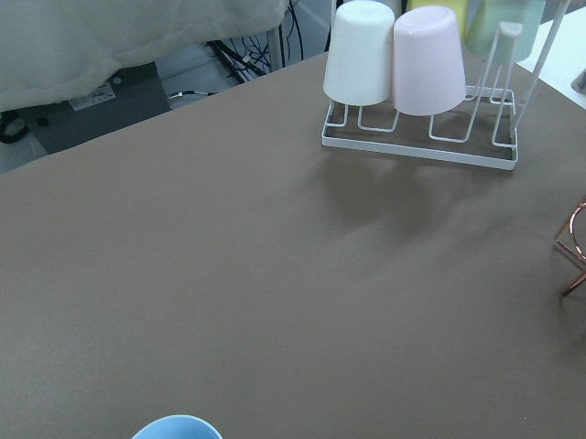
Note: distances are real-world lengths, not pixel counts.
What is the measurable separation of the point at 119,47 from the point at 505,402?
107.9cm

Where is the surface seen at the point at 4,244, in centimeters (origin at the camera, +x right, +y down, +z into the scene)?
(-32.1, 2.5, 47.1)

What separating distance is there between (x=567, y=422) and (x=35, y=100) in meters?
1.16

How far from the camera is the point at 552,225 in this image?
0.44 metres

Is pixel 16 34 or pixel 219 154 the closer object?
pixel 219 154

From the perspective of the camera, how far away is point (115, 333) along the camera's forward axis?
0.40 metres

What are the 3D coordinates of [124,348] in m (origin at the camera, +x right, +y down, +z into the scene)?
(-0.155, 0.117, 0.391)

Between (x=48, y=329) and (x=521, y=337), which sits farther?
(x=48, y=329)

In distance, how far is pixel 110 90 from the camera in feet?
3.78

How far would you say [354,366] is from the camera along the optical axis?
1.207 feet

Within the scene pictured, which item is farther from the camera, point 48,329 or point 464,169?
point 464,169

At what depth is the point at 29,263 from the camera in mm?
453

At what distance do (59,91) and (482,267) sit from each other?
1.03 metres

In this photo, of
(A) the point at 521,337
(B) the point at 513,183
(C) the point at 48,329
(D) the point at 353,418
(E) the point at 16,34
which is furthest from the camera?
(E) the point at 16,34

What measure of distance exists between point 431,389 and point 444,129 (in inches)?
12.44

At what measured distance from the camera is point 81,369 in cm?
38.2

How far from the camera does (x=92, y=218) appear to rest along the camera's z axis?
1.588ft

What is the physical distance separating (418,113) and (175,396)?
0.35 m

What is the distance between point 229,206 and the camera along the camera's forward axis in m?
0.48

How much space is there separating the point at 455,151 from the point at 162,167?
353 millimetres

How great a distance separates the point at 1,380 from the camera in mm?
382

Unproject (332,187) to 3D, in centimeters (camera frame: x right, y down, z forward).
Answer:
(4.5, -3.9, 48.7)

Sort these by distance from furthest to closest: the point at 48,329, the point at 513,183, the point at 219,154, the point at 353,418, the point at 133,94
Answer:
the point at 133,94 → the point at 219,154 → the point at 513,183 → the point at 48,329 → the point at 353,418
